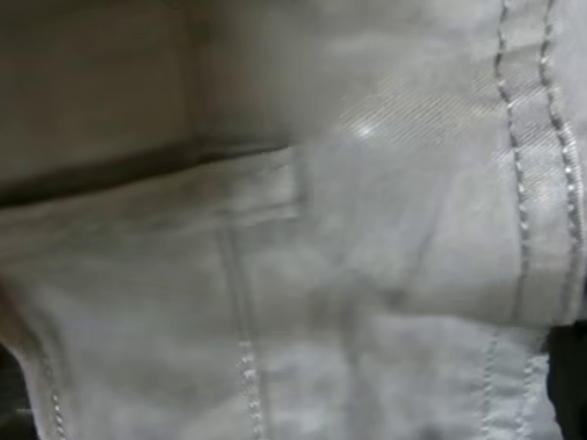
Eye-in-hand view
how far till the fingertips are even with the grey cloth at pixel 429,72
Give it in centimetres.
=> 1.2 cm
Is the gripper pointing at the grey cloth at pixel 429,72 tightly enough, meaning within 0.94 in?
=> Nope
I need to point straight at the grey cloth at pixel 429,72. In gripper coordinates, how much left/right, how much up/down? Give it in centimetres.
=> 1.9 cm right, then 4.6 cm up
